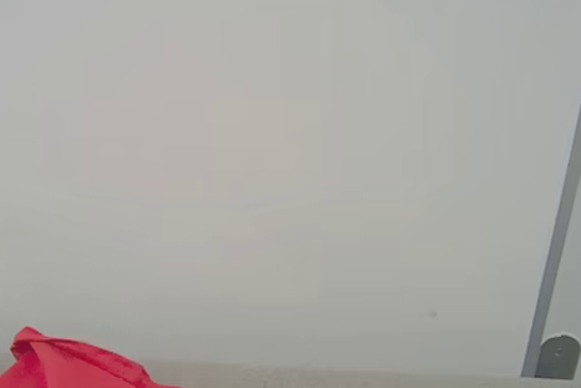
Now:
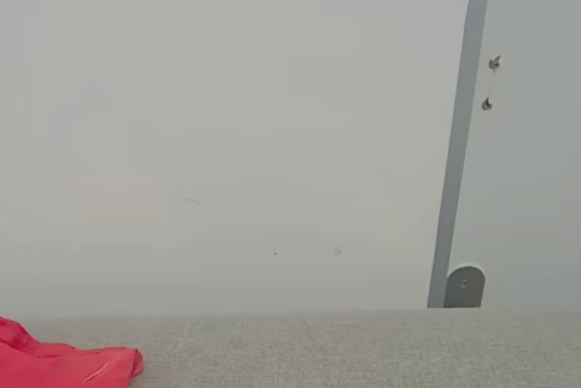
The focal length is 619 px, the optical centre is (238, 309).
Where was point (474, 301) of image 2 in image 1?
[568, 371]
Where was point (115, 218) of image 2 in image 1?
[219, 268]
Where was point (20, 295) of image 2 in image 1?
[122, 333]
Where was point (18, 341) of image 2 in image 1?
[140, 382]
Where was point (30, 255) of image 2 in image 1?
[136, 296]
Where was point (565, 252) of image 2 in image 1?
out of view
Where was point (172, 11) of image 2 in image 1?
[293, 81]
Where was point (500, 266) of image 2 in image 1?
out of view
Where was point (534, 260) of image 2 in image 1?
out of view
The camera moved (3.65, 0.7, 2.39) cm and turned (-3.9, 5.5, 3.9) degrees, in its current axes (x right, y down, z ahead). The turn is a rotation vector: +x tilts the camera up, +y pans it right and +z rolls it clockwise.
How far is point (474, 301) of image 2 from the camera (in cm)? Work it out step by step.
Same point in image 1: (568, 371)
Lens distortion: small
Without the rotation = (568, 371) rotated by (3.9, -5.5, -3.9) degrees = (496, 307)
Shift in x = 496 - 474 = 22 px
Pixels from centre = 496 - 238 = 258 px
Depth = (focal length * move right - pixels from centre * move ahead) / shift = (619 * 3.65 - 258 * 2.39) / 22 = (2259.35 - 616.62) / 22 = 1642.73 / 22 = 74.7 cm
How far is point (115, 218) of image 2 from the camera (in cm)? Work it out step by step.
Same point in image 1: (219, 268)
Lens distortion: small
Without the rotation = (219, 268) rotated by (3.9, -5.5, -3.9) degrees = (155, 228)
Shift in x = 155 - 115 = 40 px
Pixels from centre = 155 - 238 = -83 px
Depth = (focal length * move right - pixels from centre * move ahead) / shift = (619 * 3.65 - (-83) * 2.39) / 40 = (2259.35 - (-198.37)) / 40 = 2457.72 / 40 = 61.4 cm
